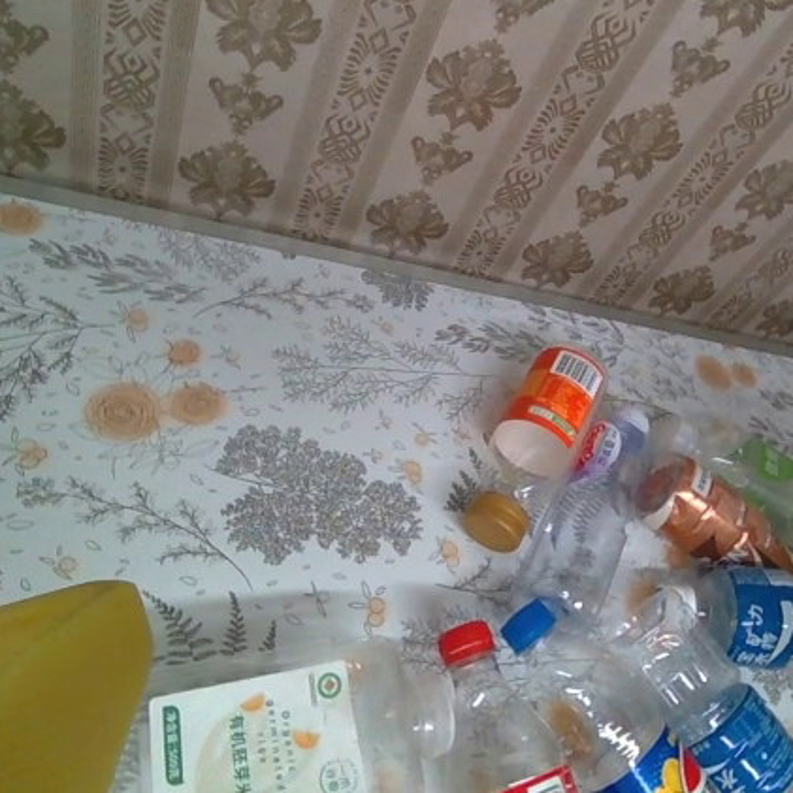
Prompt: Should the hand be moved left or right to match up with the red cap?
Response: left

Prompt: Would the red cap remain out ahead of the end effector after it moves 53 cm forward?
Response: no

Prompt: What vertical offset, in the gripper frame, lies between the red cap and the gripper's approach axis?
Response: down: 24.3 cm

